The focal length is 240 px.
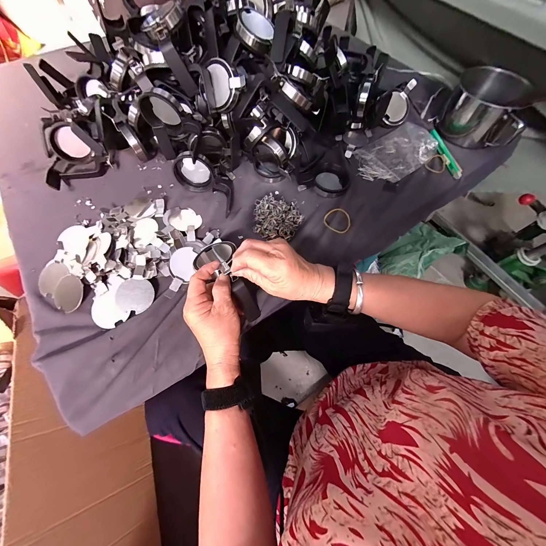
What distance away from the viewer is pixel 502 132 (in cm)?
47.6

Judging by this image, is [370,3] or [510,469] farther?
[370,3]

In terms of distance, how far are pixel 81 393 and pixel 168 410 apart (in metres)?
0.12

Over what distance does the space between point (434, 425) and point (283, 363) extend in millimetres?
615

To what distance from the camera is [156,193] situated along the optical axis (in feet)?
1.53

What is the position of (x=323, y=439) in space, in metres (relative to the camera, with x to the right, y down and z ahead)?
(0.063, 0.207, 0.303)

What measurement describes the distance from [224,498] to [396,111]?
85.4cm

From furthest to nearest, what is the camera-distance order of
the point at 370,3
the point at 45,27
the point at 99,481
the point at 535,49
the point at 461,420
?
the point at 45,27 → the point at 370,3 → the point at 99,481 → the point at 535,49 → the point at 461,420

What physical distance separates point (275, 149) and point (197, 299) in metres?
0.29

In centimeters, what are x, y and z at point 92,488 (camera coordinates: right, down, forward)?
(-34.1, 40.5, 45.8)

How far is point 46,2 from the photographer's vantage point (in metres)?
1.48

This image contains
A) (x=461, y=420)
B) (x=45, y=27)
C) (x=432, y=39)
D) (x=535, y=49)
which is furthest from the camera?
(x=45, y=27)

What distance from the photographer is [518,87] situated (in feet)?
1.55

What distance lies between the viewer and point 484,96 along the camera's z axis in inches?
19.86

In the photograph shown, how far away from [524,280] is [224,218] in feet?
3.18

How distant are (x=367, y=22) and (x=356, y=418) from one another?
0.97 metres

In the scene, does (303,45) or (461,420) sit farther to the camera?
(303,45)

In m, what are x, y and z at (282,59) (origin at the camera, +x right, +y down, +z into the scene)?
(0.015, -0.333, 0.379)

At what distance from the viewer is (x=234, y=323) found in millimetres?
299

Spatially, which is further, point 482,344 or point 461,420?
point 482,344

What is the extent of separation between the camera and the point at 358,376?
15.70 inches

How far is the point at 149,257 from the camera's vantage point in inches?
15.02

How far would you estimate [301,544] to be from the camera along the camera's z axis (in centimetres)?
20.8
